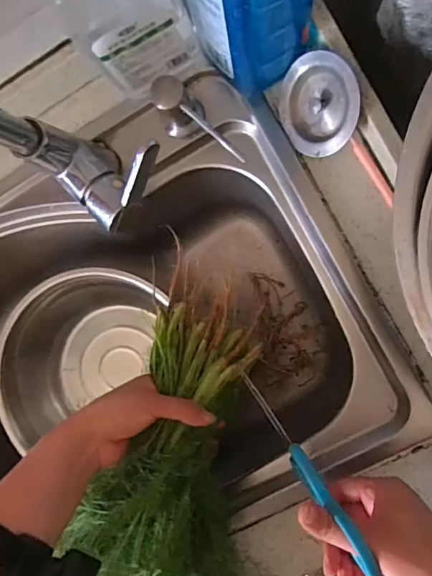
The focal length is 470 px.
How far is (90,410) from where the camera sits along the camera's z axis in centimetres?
41.4

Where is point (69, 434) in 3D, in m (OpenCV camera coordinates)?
(-0.123, 0.124, 0.395)

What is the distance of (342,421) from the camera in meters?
0.448

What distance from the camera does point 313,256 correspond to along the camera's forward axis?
1.493ft

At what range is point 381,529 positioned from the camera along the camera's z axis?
1.060 ft

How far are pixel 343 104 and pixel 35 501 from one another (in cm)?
40.8

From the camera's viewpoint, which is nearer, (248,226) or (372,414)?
(372,414)

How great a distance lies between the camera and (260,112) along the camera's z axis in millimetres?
451

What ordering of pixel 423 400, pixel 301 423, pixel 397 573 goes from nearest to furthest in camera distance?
pixel 397 573 → pixel 423 400 → pixel 301 423

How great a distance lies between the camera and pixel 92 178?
16.02 inches

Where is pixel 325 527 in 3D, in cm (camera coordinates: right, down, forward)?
(7.8, 17.1, 32.2)

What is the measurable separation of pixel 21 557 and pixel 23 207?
1.100 feet

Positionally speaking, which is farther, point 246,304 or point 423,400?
point 246,304

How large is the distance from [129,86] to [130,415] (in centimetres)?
29.7

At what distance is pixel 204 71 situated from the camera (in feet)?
1.499

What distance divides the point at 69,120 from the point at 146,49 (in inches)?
5.32

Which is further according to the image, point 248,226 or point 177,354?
point 248,226

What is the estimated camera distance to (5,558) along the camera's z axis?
0.323 m

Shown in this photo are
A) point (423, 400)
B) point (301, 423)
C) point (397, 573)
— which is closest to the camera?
point (397, 573)

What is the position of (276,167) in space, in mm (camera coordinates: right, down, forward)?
(59, -116, 453)

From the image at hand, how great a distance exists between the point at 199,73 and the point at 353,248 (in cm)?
22.3

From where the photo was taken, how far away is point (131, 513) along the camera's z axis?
42.1 cm

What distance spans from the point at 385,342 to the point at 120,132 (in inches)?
13.15
